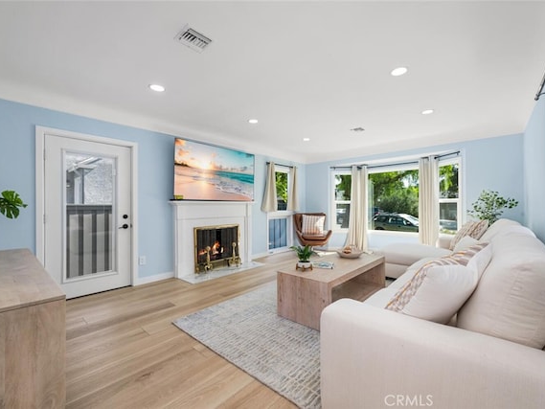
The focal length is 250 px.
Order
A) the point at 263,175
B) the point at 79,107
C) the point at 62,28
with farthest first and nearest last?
1. the point at 263,175
2. the point at 79,107
3. the point at 62,28

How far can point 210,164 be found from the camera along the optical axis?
4.14 meters

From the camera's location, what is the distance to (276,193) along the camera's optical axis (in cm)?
543

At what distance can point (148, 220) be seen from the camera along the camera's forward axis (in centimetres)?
358

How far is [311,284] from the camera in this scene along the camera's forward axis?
7.25 feet

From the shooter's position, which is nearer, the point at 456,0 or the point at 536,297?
the point at 536,297

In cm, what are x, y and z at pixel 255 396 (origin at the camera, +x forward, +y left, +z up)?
(146, 10, -112)

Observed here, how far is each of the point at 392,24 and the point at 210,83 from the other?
64.7 inches

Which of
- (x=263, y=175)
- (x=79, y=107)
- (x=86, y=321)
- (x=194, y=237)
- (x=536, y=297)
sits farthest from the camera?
(x=263, y=175)

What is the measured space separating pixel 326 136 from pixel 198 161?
222 cm

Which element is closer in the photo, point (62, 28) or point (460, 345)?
point (460, 345)

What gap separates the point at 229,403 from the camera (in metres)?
1.42

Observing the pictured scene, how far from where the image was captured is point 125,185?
341 centimetres

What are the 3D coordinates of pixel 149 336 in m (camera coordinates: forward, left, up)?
(2.13, 1.02, -1.11)

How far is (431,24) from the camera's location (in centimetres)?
161

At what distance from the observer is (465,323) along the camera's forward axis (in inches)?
41.3

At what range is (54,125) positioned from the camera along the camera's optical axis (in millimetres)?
2836

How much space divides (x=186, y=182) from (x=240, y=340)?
2.56 m

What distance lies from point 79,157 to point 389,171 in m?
5.30

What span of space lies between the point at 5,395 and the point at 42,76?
8.54 feet

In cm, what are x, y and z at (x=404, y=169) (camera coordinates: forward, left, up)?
(500, -271, 72)

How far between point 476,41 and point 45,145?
4126 millimetres

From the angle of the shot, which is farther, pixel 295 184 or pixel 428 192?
pixel 295 184
